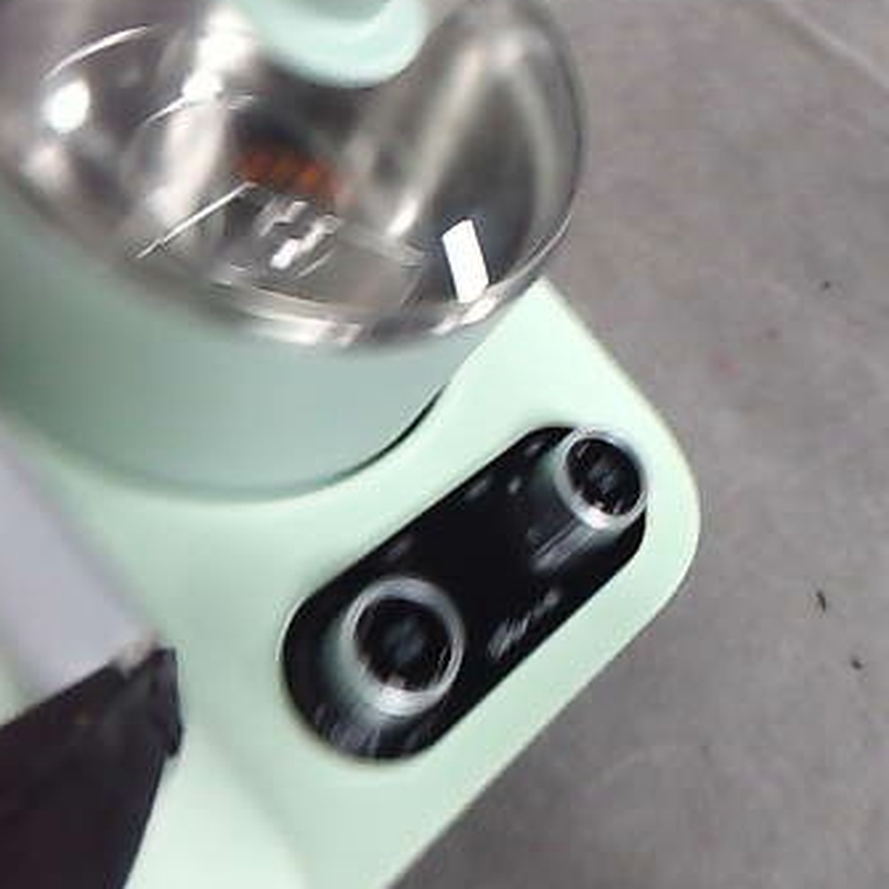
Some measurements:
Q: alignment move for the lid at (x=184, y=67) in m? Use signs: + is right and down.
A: -0.102, -0.040
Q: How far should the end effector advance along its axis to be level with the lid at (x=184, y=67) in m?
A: 0.204
